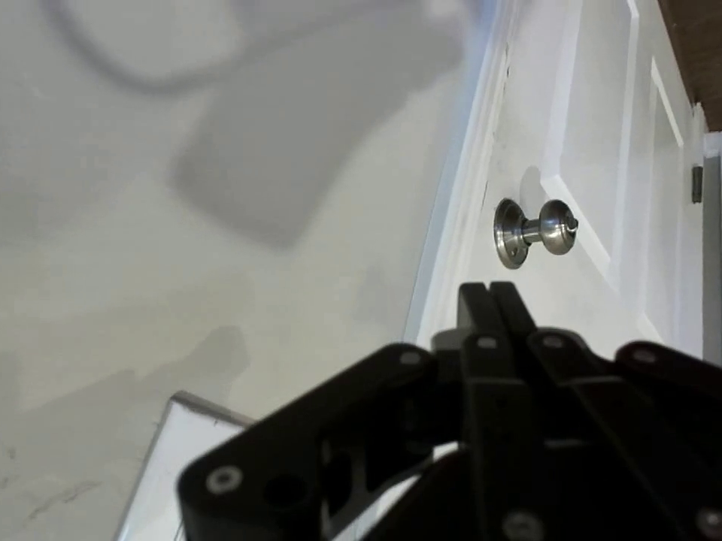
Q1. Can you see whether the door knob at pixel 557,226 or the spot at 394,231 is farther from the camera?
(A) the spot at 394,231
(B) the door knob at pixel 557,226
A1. B

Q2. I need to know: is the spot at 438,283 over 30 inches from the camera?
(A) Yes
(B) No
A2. B

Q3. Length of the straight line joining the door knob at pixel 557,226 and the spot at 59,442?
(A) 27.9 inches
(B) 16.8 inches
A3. B

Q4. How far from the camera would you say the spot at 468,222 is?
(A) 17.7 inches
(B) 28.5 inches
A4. A

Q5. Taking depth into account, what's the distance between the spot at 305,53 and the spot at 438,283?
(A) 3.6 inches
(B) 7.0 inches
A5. B

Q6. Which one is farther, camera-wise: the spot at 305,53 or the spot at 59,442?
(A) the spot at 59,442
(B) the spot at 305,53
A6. B

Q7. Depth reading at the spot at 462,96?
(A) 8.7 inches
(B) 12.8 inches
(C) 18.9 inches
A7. C

